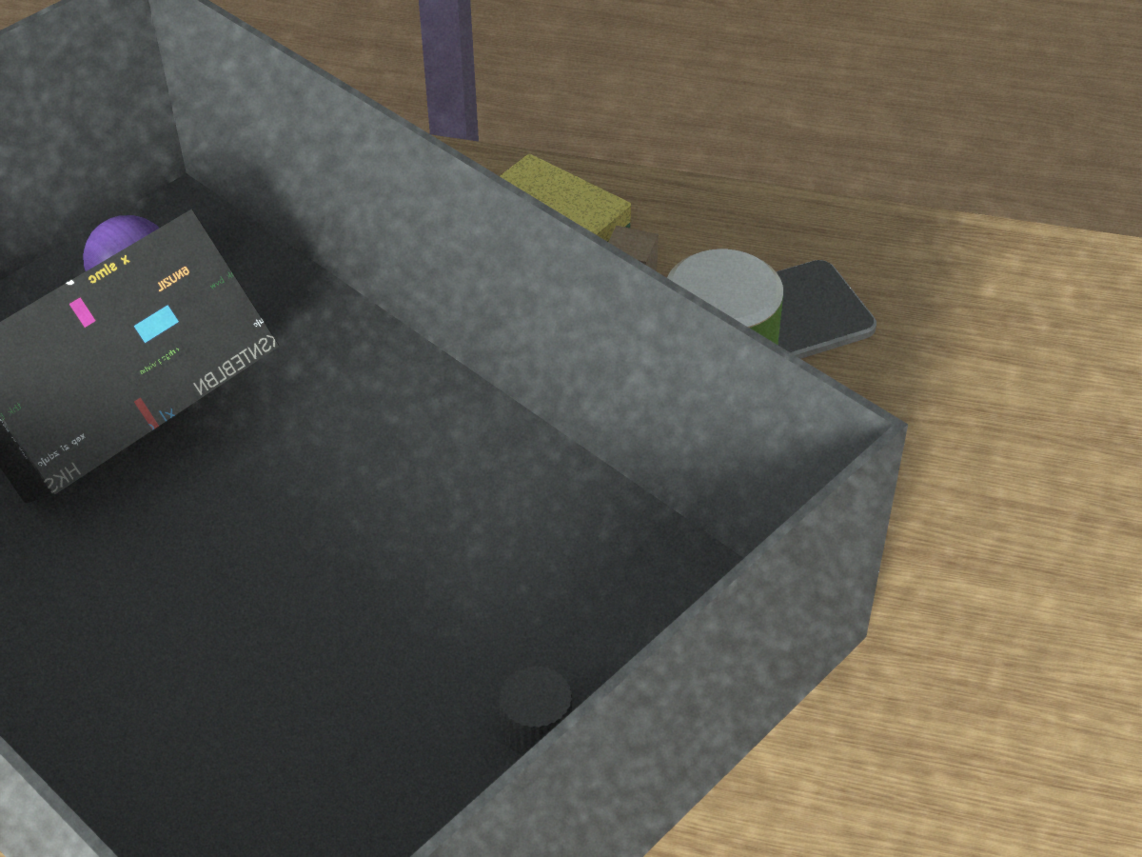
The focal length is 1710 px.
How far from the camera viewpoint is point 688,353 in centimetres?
90.0

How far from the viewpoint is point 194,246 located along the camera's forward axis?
100.8 centimetres

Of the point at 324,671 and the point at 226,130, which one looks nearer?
the point at 324,671

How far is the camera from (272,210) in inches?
45.34

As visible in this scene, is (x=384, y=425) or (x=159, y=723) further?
(x=384, y=425)

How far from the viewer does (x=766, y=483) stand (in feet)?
3.001

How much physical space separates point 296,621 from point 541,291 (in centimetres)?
22.9

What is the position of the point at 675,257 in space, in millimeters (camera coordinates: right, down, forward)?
(70, -115, 1153)

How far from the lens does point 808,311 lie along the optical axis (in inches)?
43.44

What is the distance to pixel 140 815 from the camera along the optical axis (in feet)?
2.826

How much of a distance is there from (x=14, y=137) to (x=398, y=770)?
49.5 centimetres

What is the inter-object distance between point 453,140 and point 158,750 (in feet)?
1.752

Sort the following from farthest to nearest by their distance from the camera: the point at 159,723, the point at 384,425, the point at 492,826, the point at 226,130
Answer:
1. the point at 226,130
2. the point at 384,425
3. the point at 159,723
4. the point at 492,826

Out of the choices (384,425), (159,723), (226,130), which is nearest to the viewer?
(159,723)

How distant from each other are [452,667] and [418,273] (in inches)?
10.42

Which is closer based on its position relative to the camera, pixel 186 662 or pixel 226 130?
pixel 186 662

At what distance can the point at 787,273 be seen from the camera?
112.9 centimetres

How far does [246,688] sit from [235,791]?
63 millimetres

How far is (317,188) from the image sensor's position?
1089 millimetres

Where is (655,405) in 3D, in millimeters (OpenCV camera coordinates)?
(47, -13, 950)

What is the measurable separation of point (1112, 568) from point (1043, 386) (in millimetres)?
146

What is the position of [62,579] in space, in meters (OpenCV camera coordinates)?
(-0.287, 0.085, 0.965)

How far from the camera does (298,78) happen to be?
103.1cm
